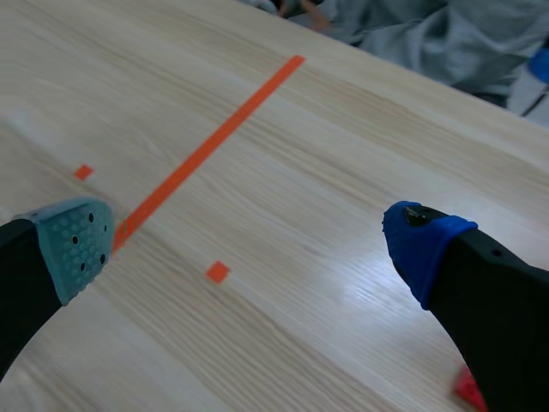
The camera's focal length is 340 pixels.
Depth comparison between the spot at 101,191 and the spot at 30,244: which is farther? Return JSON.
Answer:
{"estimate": "spot at 101,191"}
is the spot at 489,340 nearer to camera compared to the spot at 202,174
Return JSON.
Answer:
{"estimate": true}
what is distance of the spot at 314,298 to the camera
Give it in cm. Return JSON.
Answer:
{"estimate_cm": 33.7}
